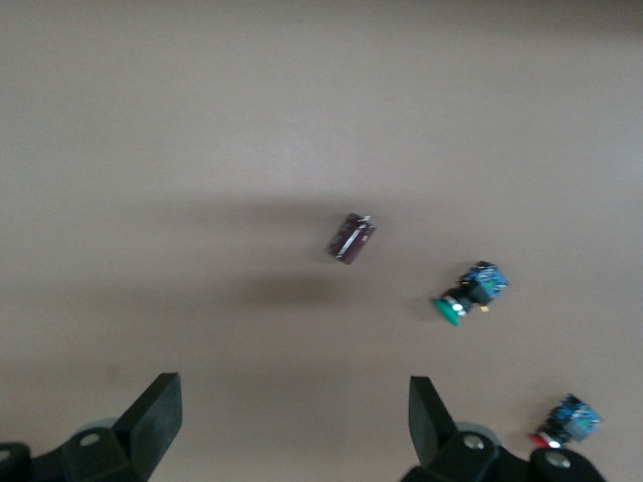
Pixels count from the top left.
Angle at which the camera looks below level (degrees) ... 80
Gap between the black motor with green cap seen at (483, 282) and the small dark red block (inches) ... 4
